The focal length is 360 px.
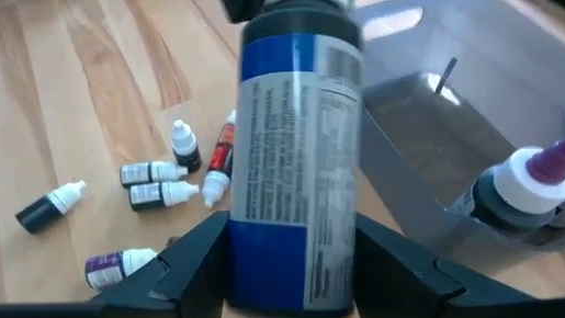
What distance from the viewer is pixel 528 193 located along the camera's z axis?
0.520 feet

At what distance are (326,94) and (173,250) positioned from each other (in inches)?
1.98

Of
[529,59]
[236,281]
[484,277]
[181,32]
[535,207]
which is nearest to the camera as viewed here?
[484,277]

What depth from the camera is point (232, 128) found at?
286mm

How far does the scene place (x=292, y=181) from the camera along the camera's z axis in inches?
3.32

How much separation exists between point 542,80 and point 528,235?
164 millimetres

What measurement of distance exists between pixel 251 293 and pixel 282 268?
10 mm

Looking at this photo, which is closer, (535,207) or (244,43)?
(244,43)

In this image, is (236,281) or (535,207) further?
(535,207)

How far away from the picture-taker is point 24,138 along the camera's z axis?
287 mm

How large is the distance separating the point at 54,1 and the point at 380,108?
392 millimetres

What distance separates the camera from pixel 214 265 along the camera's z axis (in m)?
0.079

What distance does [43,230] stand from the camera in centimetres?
24.0

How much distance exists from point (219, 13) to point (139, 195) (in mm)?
243

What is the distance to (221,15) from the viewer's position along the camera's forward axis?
392mm

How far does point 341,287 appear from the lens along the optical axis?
8.5cm

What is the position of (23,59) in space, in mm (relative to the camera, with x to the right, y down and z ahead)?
(-262, -101, 346)

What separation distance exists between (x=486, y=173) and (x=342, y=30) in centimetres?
13.0

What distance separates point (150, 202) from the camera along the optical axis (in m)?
0.242

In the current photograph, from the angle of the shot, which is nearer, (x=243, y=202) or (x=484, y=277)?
(x=484, y=277)

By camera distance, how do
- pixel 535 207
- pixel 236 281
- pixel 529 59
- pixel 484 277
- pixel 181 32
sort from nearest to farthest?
1. pixel 484 277
2. pixel 236 281
3. pixel 535 207
4. pixel 529 59
5. pixel 181 32

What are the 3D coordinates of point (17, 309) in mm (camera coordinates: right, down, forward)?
(-26, 15, 33)

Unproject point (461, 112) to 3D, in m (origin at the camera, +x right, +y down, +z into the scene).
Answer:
(0.153, -0.040, 0.317)
